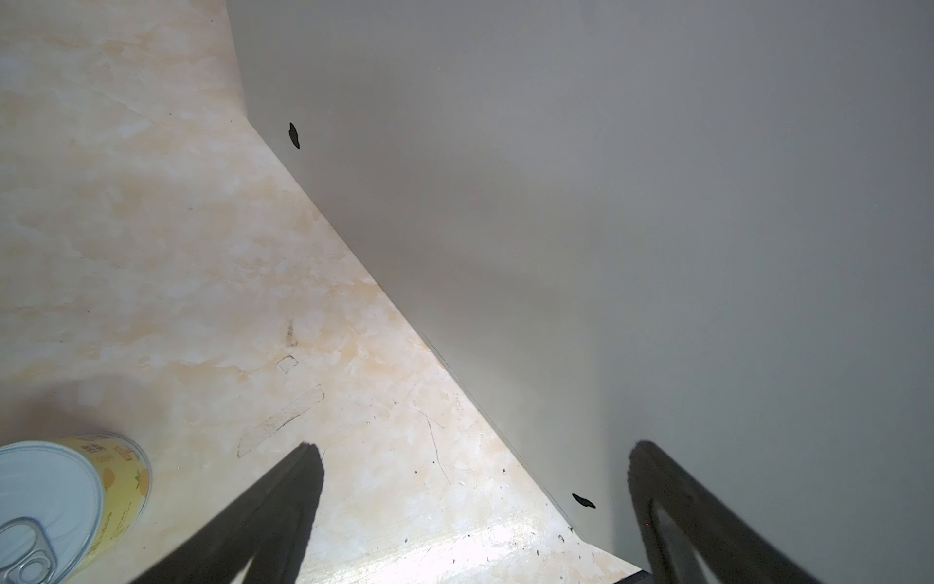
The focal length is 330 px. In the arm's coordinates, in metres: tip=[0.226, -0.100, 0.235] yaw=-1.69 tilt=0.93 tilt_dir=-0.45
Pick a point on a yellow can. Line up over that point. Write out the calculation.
Yellow can: at (118, 459)
Spot straight below the gripper: (365, 437)
Offset right in the image ~ -0.147 m
Offset up in the image ~ -0.008 m
Image right, in the arm's axes = (cos(yaw), sin(yaw)) = (cos(-1.69), sin(-1.69)) = (-0.119, -0.993)
Image up, in the arm's axes = (-sin(yaw), cos(yaw)) = (0.993, -0.119)
Move = offset right * image right + offset up * image up = -0.147 * (-0.119, -0.993) + (-0.008) * (0.993, -0.119) = (0.010, 0.147) m
New position = tip + move = (0.226, -0.100) + (0.010, 0.147) = (0.236, 0.047) m
Distance to move = sqrt(0.010**2 + 0.147**2) = 0.147 m
Lined up before the move (within 0.02 m)? 0.147 >= 0.02, so no
